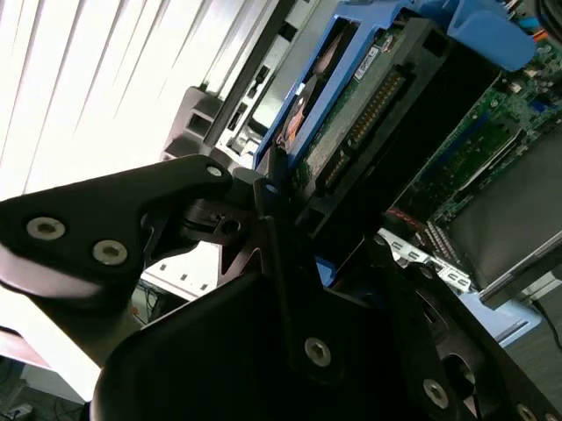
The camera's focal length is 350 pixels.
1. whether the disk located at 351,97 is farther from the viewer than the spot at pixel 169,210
yes
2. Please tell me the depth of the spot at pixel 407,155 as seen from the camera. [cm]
11.3 centimetres
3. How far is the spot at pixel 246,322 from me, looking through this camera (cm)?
7.3 centimetres
